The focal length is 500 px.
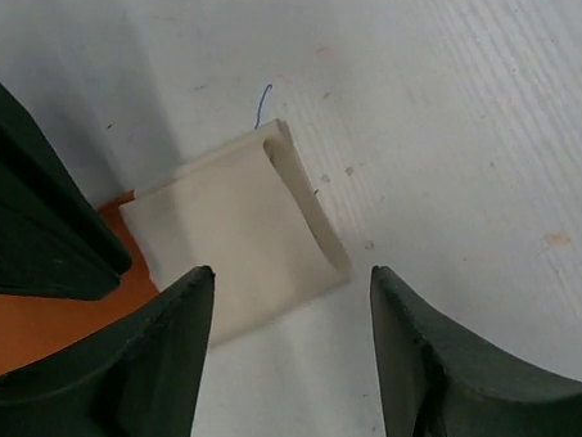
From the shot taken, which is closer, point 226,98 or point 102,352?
point 102,352

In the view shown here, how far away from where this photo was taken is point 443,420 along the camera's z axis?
0.067 meters

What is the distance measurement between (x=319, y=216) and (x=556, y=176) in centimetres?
9.4

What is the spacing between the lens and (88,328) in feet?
0.793

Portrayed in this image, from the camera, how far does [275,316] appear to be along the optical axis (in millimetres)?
219

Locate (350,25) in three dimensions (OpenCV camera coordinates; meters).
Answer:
(0.024, -0.080, 0.203)

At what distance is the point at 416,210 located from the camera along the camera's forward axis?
0.198 m

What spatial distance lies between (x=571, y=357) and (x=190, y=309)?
0.146 m

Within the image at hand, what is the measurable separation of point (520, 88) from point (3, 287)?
0.198 m

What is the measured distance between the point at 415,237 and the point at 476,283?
0.096 ft

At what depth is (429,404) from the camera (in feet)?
0.246

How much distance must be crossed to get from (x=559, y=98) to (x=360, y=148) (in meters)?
0.078

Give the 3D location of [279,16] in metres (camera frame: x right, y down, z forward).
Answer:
(-0.005, -0.087, 0.213)

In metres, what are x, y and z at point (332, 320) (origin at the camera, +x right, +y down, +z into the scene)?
(0.017, 0.043, 0.211)

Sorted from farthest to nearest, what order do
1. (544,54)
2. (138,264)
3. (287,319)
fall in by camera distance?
(138,264) > (287,319) > (544,54)

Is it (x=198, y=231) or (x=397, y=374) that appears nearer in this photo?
(x=397, y=374)

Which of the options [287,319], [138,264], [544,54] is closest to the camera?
[544,54]

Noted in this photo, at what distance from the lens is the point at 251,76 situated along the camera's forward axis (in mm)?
218

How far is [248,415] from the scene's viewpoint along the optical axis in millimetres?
225

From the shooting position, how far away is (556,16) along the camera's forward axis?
0.178 metres

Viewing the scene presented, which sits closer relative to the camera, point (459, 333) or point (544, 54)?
point (459, 333)

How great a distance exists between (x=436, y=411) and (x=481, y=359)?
0.015 meters

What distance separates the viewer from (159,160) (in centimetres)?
23.4
